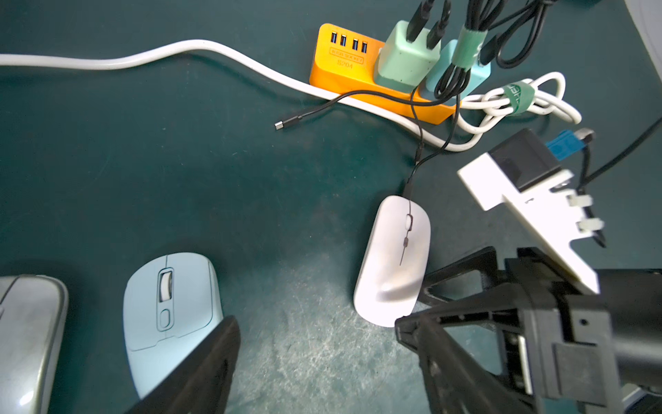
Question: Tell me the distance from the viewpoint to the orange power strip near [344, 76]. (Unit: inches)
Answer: 8.5 in.

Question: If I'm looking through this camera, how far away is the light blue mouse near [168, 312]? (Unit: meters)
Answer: 0.153 m.

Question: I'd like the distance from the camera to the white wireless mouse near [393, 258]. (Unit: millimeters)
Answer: 203 mm.

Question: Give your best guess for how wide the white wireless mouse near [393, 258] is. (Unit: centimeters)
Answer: 5.5 cm.

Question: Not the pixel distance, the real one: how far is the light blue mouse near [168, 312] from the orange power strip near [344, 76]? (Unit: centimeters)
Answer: 22.4 cm.

